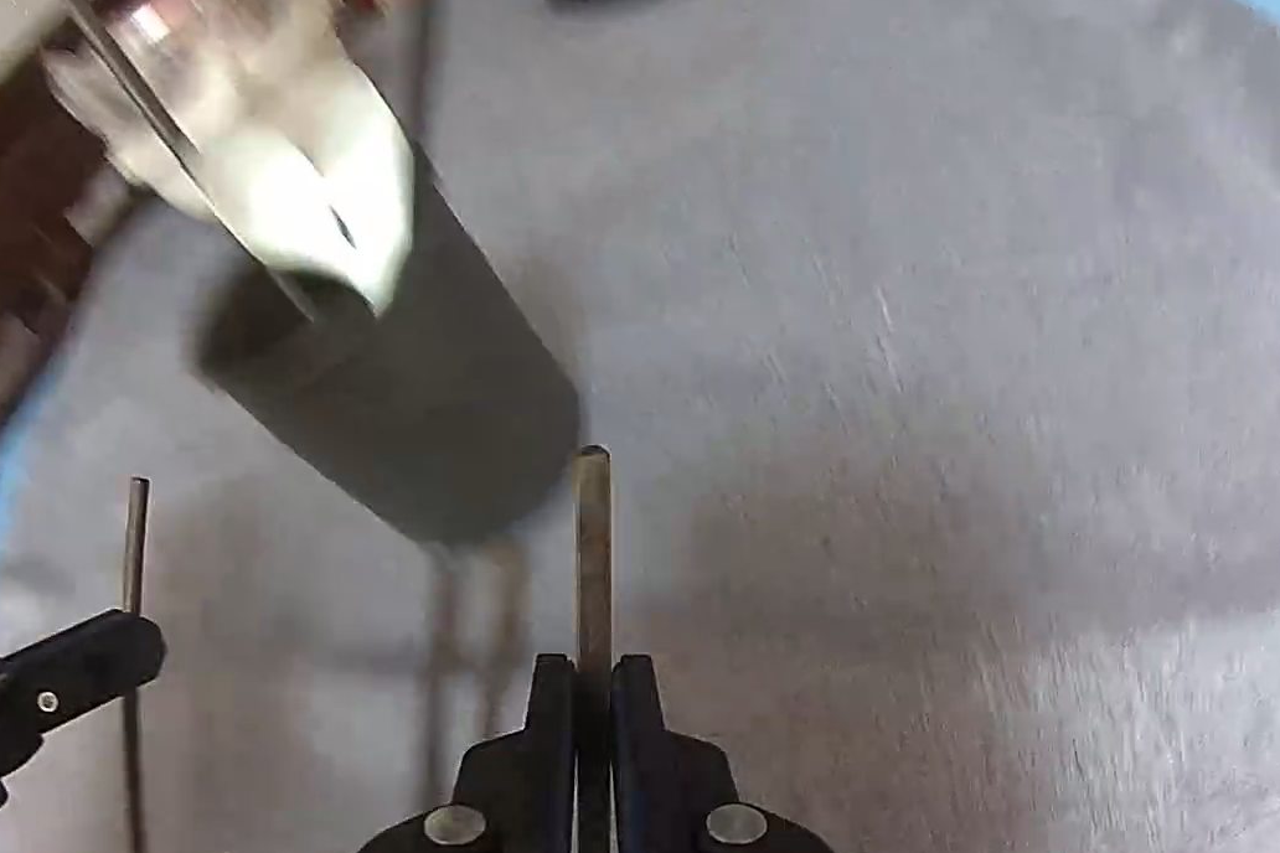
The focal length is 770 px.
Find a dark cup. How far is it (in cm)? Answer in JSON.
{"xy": [437, 409], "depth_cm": 17.6}
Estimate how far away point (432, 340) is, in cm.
16.7
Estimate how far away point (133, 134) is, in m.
0.368
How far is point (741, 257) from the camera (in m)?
0.251
